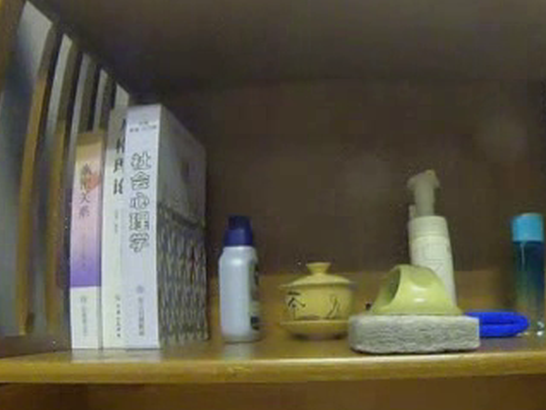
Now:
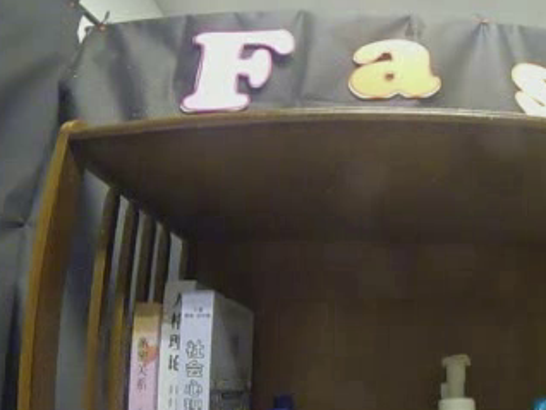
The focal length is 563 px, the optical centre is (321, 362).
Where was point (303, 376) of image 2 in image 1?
[261, 215]
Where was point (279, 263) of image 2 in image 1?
[228, 109]
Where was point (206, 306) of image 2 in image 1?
[153, 118]
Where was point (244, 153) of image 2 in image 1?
out of view
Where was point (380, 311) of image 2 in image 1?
[338, 148]
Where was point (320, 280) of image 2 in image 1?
[272, 122]
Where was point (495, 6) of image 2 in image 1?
out of view
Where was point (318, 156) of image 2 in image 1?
out of view
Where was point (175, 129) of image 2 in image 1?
out of view
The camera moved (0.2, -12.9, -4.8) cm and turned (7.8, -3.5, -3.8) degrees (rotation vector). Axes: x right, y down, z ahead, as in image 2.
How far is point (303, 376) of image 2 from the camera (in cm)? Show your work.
In image 1: (261, 215)
Lens distortion: too large to triangulate
Depth ~ 71.5 cm
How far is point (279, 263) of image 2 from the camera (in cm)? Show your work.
In image 1: (228, 109)
Lens distortion: too large to triangulate
Depth ~ 72.9 cm
